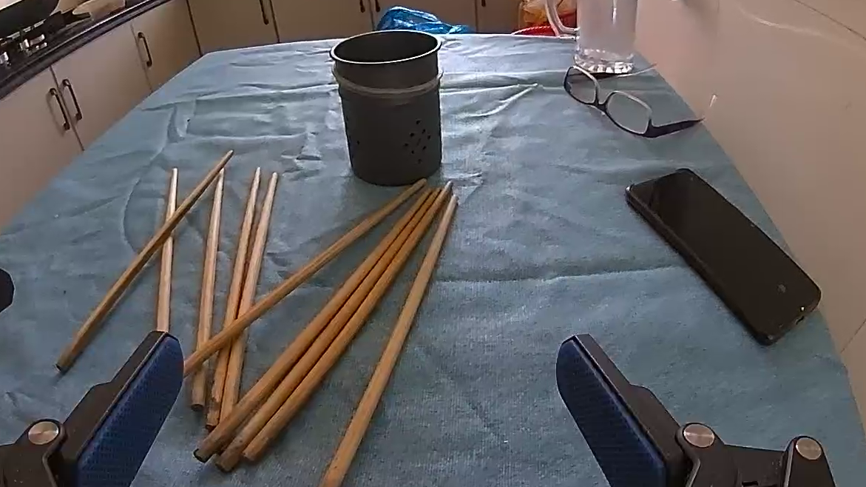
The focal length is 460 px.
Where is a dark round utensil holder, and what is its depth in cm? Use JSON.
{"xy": [387, 72], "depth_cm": 29.1}
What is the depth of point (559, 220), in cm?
29.4
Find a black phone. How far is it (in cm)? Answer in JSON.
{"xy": [753, 273], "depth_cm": 21.1}
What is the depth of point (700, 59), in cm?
55.0
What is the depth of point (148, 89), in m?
1.400
